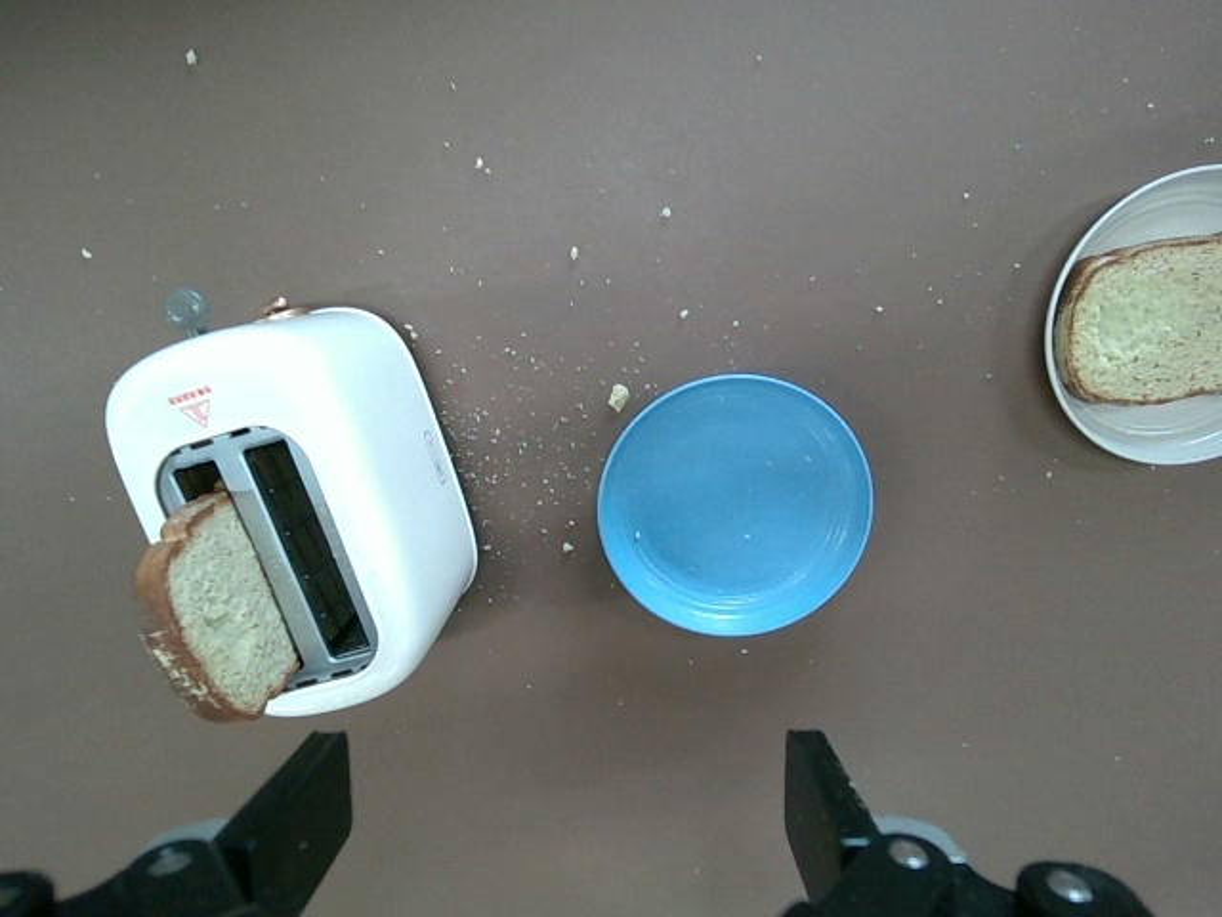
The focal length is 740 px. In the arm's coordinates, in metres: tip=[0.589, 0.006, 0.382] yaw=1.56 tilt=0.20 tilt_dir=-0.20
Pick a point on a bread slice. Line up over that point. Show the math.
Bread slice: pixel (218, 639)
Where the gripper would land: (622, 403)
Offset right in the picture ~ -0.192 m
Offset up in the picture ~ -0.073 m
Picture right, in the arm's axes = (cos(yaw), sin(yaw)) = (cos(1.56), sin(1.56)) = (0.011, 1.000)
Picture up, in the arm's axes = (-sin(yaw), cos(yaw)) = (-1.000, 0.011)
Move = offset right * picture right + offset up * picture up = -0.192 * (0.011, 1.000) + (-0.073) * (-1.000, 0.011) = (0.071, -0.193) m
New position = tip + move = (0.589, 0.006) + (0.071, -0.193) = (0.660, -0.187) m
Distance to move = sqrt(0.071**2 + (-0.193)**2) = 0.206 m
Lined up to begin with (within 0.02 m)? 0.206 >= 0.02, so no
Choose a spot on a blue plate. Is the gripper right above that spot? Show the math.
Blue plate: pixel (736, 495)
Where the gripper would land: (622, 403)
Offset right in the picture ~ 0.083 m
Offset up in the picture ~ -0.069 m
Picture right, in the arm's axes = (cos(yaw), sin(yaw)) = (cos(1.56), sin(1.56)) = (0.011, 1.000)
Picture up, in the arm's axes = (-sin(yaw), cos(yaw)) = (-1.000, 0.011)
Move = offset right * picture right + offset up * picture up = 0.083 * (0.011, 1.000) + (-0.069) * (-1.000, 0.011) = (0.070, 0.082) m
New position = tip + move = (0.589, 0.006) + (0.070, 0.082) = (0.659, 0.088) m
Distance to move = sqrt(0.070**2 + 0.082**2) = 0.108 m
Lined up (within 0.02 m)? 0.108 >= 0.02, so no
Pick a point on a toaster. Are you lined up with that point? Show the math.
Toaster: pixel (298, 409)
Where the gripper would land: (622, 403)
Offset right in the picture ~ -0.161 m
Offset up in the picture ~ 0.030 m
Picture right, in the arm's axes = (cos(yaw), sin(yaw)) = (cos(1.56), sin(1.56)) = (0.011, 1.000)
Picture up, in the arm's axes = (-sin(yaw), cos(yaw)) = (-1.000, 0.011)
Move = offset right * picture right + offset up * picture up = -0.161 * (0.011, 1.000) + 0.030 * (-1.000, 0.011) = (-0.032, -0.161) m
New position = tip + move = (0.589, 0.006) + (-0.032, -0.161) = (0.557, -0.155) m
Distance to move = sqrt((-0.032)**2 + (-0.161)**2) = 0.164 m
Lined up (within 0.02 m)? 0.164 >= 0.02, so no
